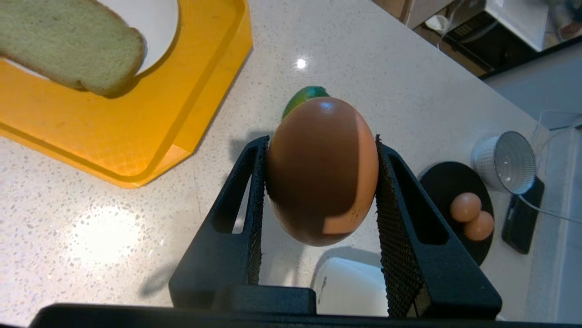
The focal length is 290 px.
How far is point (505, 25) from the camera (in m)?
1.498
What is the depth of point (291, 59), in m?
0.436
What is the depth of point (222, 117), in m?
0.389
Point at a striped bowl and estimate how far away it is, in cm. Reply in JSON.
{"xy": [506, 162], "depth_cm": 54.9}
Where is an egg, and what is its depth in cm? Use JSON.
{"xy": [322, 171], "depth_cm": 9.4}
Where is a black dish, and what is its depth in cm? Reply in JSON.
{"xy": [454, 182], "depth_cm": 52.3}
